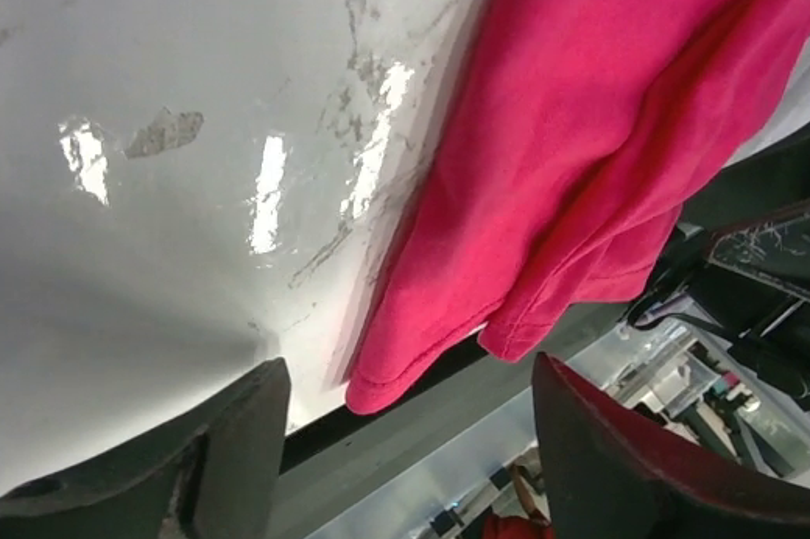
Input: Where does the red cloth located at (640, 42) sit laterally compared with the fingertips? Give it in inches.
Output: right by 2.2
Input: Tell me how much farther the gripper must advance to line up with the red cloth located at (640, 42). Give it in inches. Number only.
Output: 2.2
